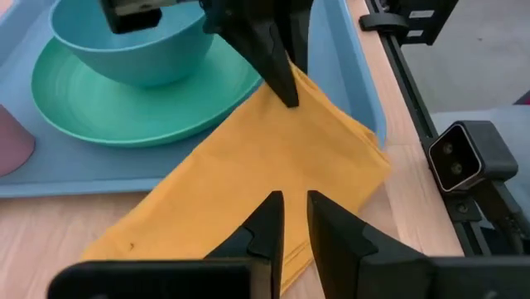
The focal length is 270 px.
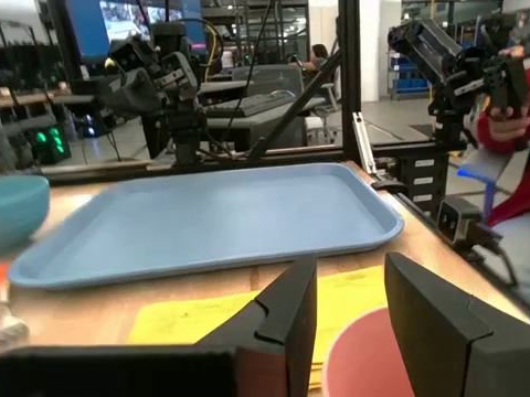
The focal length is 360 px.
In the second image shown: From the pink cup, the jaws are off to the left as seen in the photo.
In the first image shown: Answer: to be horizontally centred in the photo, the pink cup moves right.
